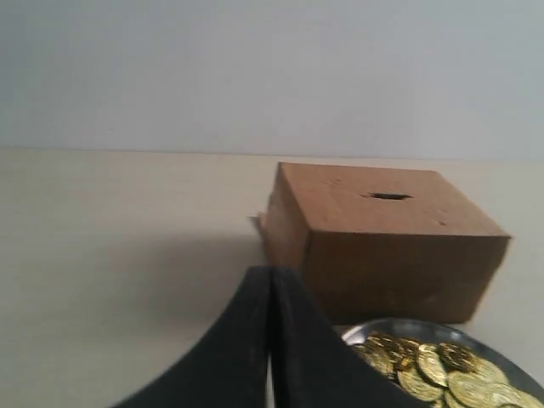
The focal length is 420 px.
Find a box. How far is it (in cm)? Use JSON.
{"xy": [392, 242], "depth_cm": 35.5}
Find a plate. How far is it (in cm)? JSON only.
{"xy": [427, 331], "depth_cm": 38.7}
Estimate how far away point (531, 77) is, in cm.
78.9
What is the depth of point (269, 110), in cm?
69.1
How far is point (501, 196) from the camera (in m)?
0.712
